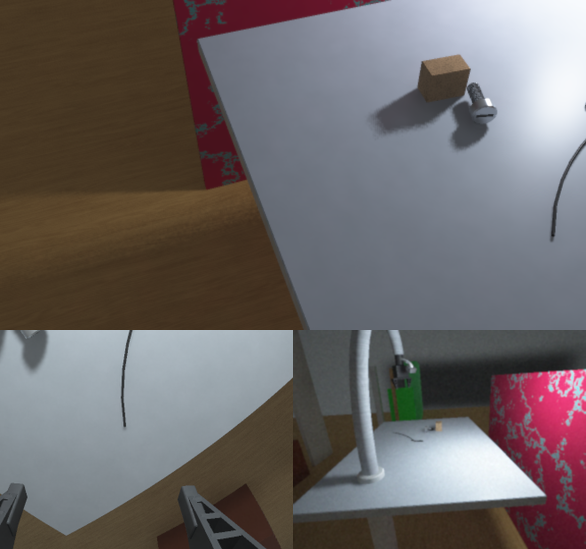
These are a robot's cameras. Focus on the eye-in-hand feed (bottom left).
Q1. What is the distance between the camera and pixel [234, 383]? (in cm) Digits only.
A1. 39.6

Q2. Between pixel [154, 415] and pixel [63, 352], what's the distance? (in cm) Digits only.
A2. 18.6

Q3. Checking: how far is pixel [61, 475] from pixel [206, 484]? (in cm) Digits only.
A3. 110.8

Q4. Which is further into the scene, pixel [63, 352] or pixel [206, 484]?
A4. pixel [206, 484]

Q5. Measure how far pixel [73, 515] and pixel [225, 358] are from each other. (in cm) Digits only.
A5. 47.2

Q6. Relative to the camera, is pixel [61, 475] nearer than pixel [225, 358]?
A6. No

Q7. Give the depth of pixel [73, 515] relative to the camera. (in cm) Digits only.
A7. 52.7

Q8. Camera distance of pixel [154, 415]? (in cm) Digits only.
A8. 40.9

